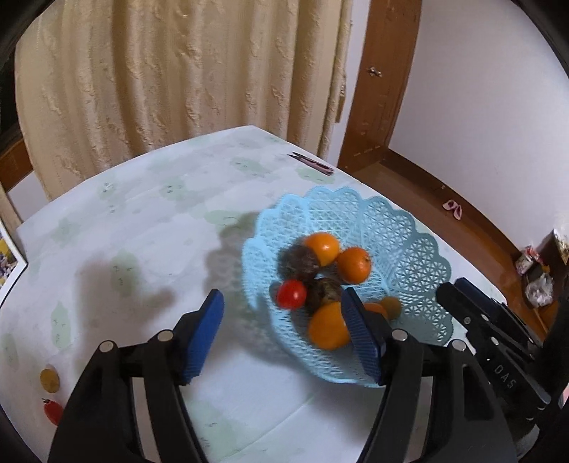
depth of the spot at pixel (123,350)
0.063 meters
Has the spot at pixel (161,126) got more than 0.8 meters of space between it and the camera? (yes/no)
no
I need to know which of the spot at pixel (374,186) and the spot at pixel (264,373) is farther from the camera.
the spot at pixel (374,186)
